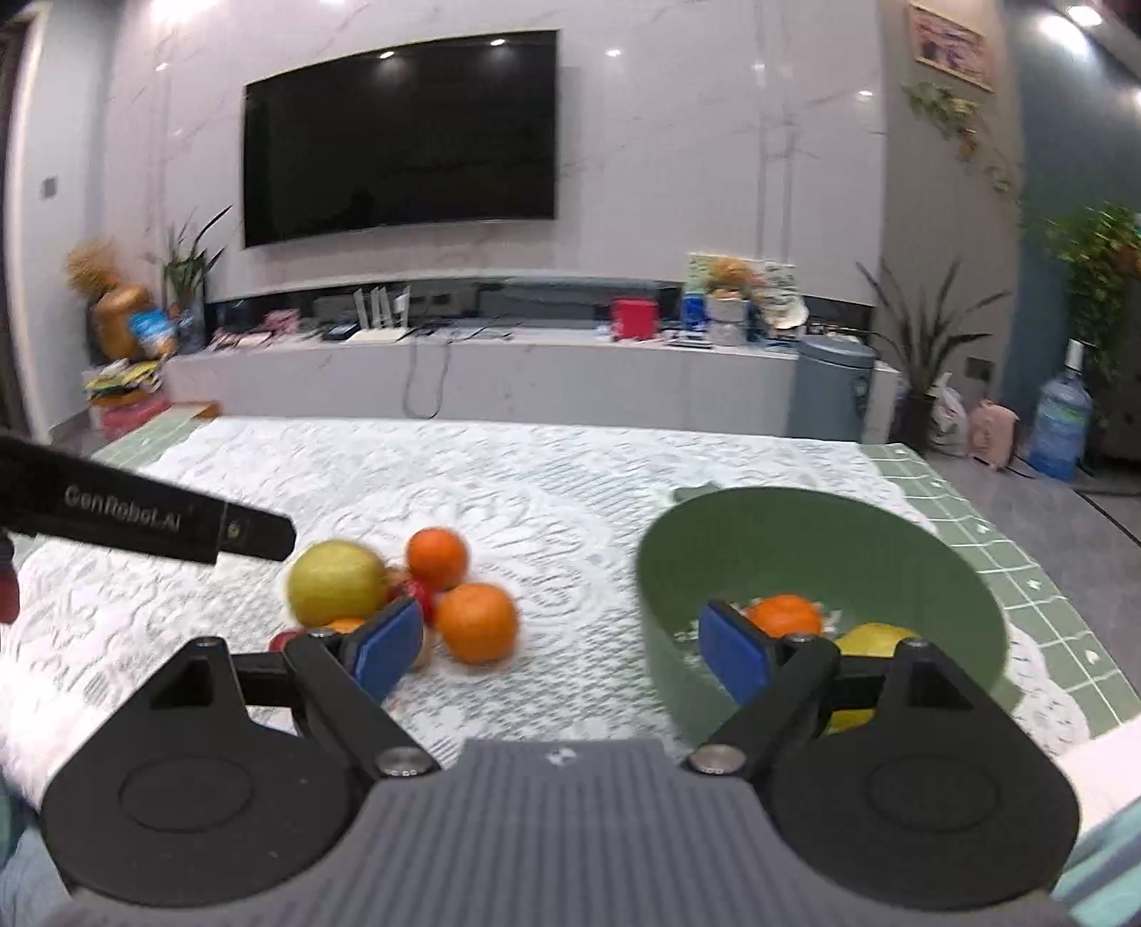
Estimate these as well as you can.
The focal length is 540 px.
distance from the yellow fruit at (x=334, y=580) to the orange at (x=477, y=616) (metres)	0.083
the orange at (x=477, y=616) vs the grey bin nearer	orange
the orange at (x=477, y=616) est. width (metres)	0.046
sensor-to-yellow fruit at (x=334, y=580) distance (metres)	0.277
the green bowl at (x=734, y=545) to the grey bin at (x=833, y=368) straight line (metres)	1.283
